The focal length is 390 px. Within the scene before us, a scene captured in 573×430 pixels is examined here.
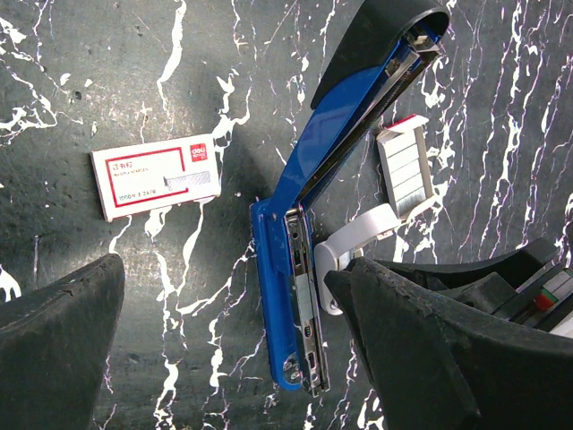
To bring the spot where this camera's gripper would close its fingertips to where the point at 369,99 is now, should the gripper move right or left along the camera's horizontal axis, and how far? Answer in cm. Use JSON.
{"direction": "right", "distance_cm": 5.4}

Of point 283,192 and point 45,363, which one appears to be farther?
point 283,192

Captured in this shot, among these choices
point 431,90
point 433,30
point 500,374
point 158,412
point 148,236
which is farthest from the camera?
point 431,90

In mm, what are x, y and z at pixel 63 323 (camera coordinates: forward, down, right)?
(92, 28, -57)

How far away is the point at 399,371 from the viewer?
10.6 cm

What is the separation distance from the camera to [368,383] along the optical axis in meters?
0.36

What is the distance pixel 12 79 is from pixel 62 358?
0.16m

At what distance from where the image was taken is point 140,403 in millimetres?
243

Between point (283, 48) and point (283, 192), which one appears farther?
point (283, 48)

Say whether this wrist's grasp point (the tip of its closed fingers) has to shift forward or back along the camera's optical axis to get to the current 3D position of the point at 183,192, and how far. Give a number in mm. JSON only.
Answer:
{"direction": "forward", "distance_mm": 74}

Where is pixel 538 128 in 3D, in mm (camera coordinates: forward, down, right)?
(442, -92, 266)

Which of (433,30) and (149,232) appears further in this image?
(149,232)

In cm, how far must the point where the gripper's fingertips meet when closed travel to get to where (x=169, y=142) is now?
9.9

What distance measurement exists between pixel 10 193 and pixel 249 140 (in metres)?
0.14

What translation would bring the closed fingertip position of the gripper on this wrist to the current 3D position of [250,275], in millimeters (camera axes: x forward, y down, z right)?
(126, 24, -7)

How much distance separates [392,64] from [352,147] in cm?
5.3

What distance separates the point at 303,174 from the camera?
0.21 m

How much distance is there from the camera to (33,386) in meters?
0.08

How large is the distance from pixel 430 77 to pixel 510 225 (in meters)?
0.20

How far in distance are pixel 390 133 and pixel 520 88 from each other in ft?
0.61

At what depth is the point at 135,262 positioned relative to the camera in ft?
0.74

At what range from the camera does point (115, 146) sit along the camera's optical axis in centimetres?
21.1

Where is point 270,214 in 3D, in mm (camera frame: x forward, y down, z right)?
(252, 0, -11)

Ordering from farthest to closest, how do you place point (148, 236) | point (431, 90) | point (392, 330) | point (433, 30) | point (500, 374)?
point (431, 90) → point (148, 236) → point (433, 30) → point (392, 330) → point (500, 374)

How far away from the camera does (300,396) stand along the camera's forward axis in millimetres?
319

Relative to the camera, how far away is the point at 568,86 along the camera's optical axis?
460mm
